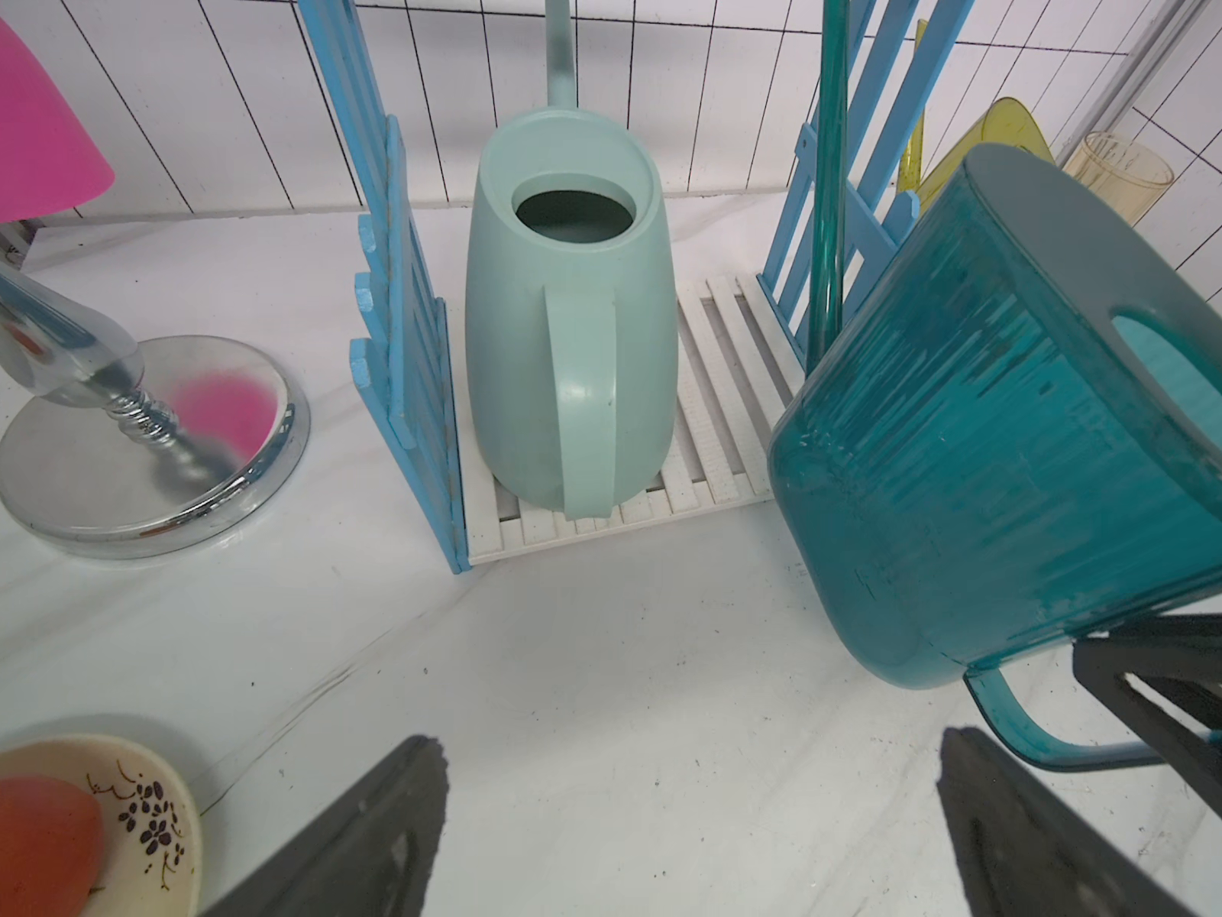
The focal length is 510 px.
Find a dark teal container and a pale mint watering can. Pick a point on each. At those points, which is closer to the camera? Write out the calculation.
Dark teal container: at (1049, 460), depth ≈ 17.4 cm
Pale mint watering can: at (570, 272), depth ≈ 21.1 cm
Depths: 17.4 < 21.1
Closer to the camera: dark teal container
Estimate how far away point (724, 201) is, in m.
0.559
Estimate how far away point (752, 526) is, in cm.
36.2
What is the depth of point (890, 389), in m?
0.224
